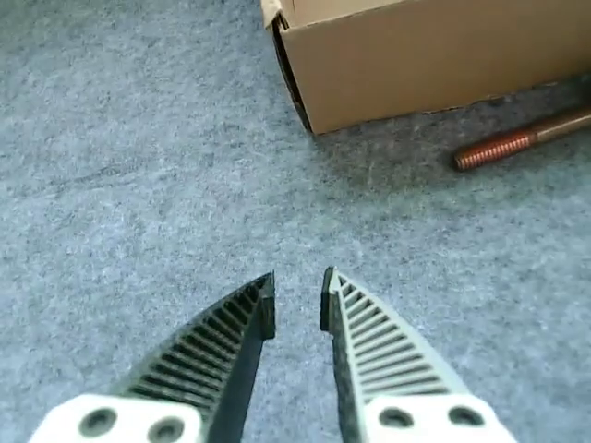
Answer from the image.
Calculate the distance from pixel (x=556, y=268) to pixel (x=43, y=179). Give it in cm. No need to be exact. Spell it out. twenty-four centimetres
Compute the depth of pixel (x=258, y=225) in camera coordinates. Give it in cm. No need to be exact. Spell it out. eighteen centimetres
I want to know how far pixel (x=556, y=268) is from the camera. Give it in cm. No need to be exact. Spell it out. fourteen centimetres
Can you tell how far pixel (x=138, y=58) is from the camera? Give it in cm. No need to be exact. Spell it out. twenty-three centimetres
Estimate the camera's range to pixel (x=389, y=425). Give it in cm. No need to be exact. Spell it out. eight centimetres
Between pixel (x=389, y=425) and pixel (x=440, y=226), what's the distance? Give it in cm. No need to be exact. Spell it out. ten centimetres
